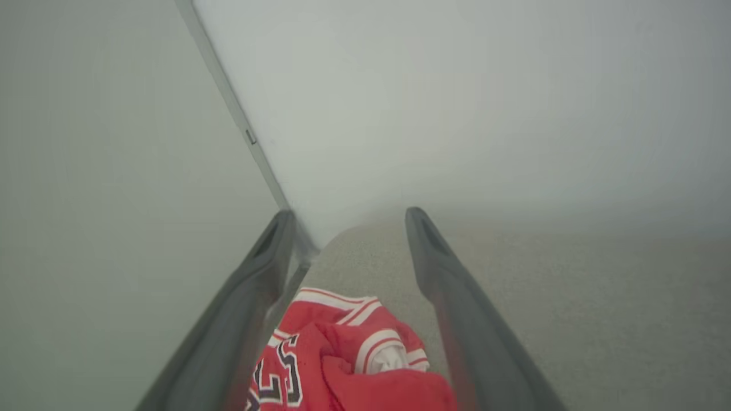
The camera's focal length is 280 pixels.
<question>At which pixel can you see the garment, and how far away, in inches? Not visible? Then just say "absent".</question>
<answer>(354, 365), 10 inches</answer>
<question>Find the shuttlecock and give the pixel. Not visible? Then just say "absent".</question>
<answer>absent</answer>
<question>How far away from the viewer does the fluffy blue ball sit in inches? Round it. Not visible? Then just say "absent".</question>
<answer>absent</answer>
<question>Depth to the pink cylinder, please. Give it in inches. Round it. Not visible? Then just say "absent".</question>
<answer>absent</answer>
